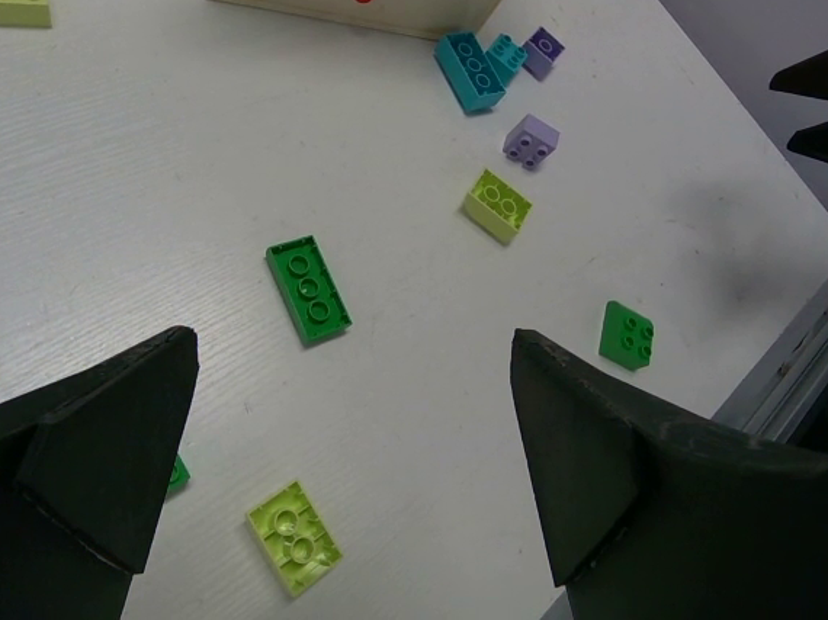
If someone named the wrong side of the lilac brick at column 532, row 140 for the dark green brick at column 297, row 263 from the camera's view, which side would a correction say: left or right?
left
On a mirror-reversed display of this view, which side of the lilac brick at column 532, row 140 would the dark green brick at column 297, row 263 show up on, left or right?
right
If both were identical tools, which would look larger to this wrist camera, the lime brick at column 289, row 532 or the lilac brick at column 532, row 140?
the lime brick
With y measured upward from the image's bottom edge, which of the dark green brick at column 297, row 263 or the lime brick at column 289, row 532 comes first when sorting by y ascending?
the lime brick
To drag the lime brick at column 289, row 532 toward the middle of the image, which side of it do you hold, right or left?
right
